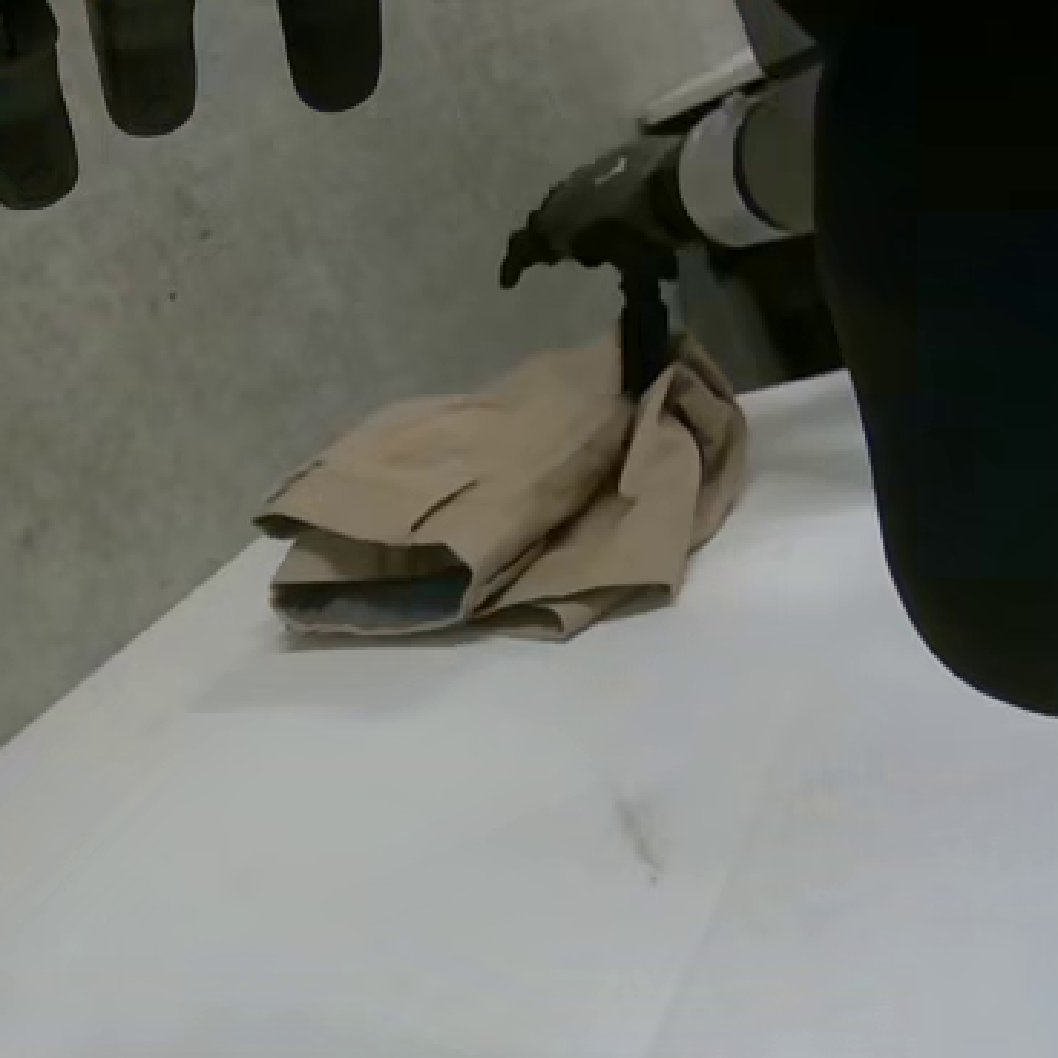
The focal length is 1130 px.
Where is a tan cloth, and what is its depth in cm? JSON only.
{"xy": [521, 504], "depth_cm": 55.1}
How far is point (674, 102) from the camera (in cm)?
166.3
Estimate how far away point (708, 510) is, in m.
0.538
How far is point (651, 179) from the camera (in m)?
0.556
